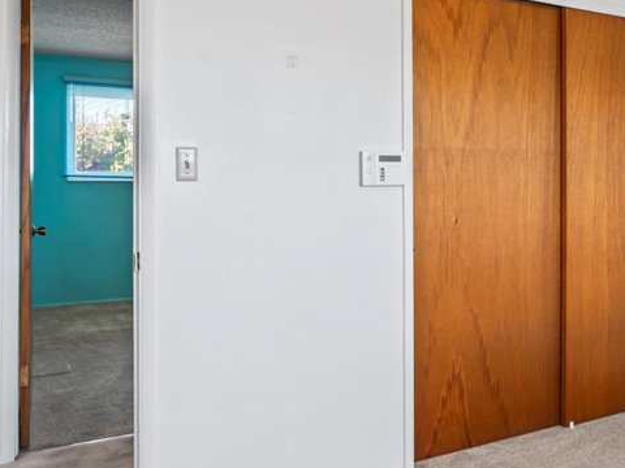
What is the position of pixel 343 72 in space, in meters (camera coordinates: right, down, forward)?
(0.12, -0.59, 2.85)

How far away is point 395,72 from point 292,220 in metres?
0.69

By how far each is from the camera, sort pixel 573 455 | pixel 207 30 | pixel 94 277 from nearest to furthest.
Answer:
pixel 207 30 < pixel 573 455 < pixel 94 277

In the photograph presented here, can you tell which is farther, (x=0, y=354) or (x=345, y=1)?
(x=0, y=354)

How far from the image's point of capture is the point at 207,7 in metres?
2.62

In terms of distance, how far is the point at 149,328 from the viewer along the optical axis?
2628mm

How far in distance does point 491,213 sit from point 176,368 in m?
1.42

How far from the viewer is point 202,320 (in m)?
2.68

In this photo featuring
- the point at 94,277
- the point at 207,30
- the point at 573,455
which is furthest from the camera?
the point at 94,277

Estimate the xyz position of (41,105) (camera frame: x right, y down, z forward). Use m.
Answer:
(-2.25, -1.13, 7.34)

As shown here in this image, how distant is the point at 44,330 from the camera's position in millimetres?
6355

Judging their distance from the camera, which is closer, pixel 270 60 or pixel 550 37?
pixel 270 60

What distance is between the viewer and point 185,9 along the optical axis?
2.60 metres

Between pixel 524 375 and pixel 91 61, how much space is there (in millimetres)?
5448

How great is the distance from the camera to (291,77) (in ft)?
9.06

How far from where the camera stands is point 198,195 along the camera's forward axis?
2.65 metres

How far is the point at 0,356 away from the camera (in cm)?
345

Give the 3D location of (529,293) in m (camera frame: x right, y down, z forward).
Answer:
(0.97, 0.27, 3.38)

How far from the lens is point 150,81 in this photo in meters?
2.59

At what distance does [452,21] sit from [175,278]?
58.6 inches

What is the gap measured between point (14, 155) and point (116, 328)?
307cm

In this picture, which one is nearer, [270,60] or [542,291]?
[270,60]

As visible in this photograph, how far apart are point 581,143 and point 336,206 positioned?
4.30 ft
